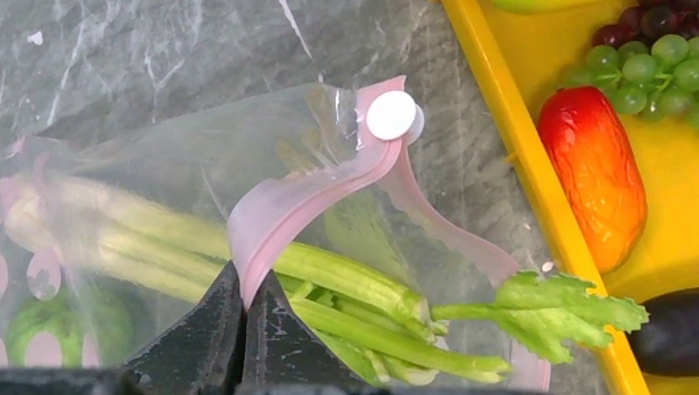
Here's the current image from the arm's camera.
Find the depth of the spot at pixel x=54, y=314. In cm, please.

31.3 centimeters.

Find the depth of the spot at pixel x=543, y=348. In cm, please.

23.5 centimeters.

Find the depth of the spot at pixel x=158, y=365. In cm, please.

7.8 centimeters.

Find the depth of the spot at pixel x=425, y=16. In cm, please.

41.5 centimeters.

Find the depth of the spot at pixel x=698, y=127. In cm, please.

38.0 centimeters.

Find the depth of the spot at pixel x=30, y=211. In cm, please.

36.0 centimeters.

